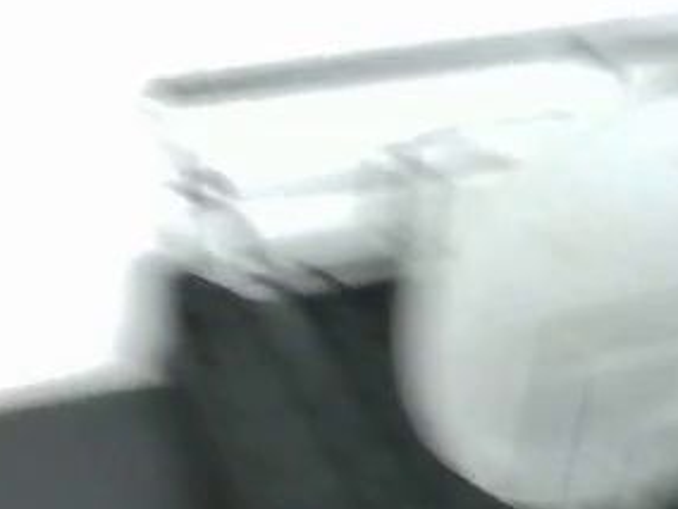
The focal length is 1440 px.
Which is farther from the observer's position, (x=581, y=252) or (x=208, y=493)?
(x=208, y=493)

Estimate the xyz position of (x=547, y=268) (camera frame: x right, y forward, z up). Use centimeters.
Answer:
(7.3, 50.0, -0.5)

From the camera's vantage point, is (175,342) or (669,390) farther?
(175,342)

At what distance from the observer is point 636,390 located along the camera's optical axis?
0.54 m

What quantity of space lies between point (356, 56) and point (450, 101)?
0.06 m

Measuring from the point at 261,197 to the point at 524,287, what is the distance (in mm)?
182

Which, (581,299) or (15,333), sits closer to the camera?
(581,299)

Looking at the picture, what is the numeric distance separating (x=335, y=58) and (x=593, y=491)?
214 millimetres

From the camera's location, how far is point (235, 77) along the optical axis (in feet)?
1.99

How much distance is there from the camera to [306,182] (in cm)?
65.3

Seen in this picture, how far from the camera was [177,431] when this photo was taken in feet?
2.02

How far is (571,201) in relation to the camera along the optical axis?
48.8 cm

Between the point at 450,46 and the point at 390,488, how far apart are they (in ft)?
0.64

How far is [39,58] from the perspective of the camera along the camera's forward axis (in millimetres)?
568

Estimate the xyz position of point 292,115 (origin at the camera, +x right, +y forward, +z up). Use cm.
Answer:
(-2.0, 63.0, 6.0)

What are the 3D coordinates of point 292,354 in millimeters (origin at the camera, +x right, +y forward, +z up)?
(-21, 646, -45)

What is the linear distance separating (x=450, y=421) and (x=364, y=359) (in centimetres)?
13.8

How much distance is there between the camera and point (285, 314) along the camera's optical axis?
666 mm

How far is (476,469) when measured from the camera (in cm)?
52.2

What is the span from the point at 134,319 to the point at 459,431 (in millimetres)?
201

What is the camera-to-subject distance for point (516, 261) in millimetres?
493
